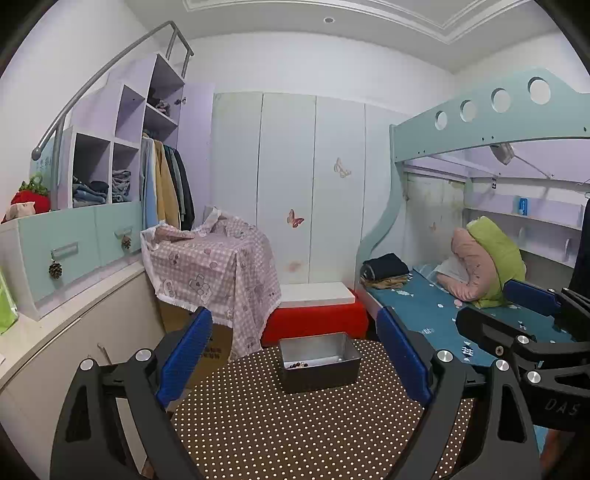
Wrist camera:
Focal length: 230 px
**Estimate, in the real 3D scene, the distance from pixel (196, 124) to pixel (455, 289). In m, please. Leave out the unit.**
2.2

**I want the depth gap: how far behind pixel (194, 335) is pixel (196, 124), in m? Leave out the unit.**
1.3

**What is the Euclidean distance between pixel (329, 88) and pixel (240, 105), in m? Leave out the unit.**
0.7

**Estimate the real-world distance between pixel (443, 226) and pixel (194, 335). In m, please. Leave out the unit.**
2.2

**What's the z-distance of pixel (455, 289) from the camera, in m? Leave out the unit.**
1.3

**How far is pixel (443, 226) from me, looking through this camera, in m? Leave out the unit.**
1.8

